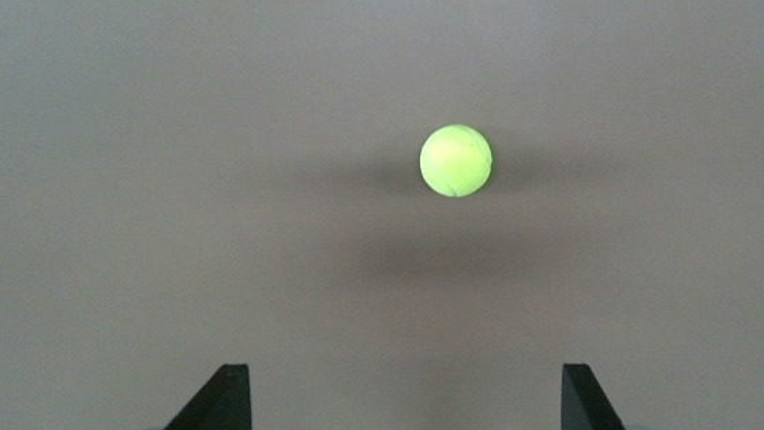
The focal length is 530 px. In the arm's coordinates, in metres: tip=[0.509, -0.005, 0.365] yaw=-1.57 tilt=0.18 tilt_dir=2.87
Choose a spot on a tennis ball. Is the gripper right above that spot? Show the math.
Tennis ball: at (456, 153)
Going straight down, the gripper lands at: (446, 148)
Offset right in the image ≈ 0.009 m
Offset up in the image ≈ -0.004 m
Image right, in the arm's axes = (cos(yaw), sin(yaw)) = (cos(-1.57), sin(-1.57)) = (0.001, -1.000)
Image up, in the arm's axes = (-sin(yaw), cos(yaw)) = (1.000, 0.001)
Move = offset right * image right + offset up * image up = 0.009 * (0.001, -1.000) + (-0.004) * (1.000, 0.001) = (-0.004, -0.009) m
New position = tip + move = (0.509, -0.005) + (-0.004, -0.009) = (0.505, -0.014) m
Length of the move = sqrt((-0.004)^2 + (-0.009)^2) = 0.010 m
Lined up (within 0.02 m)? 0.010 < 0.02, so yes
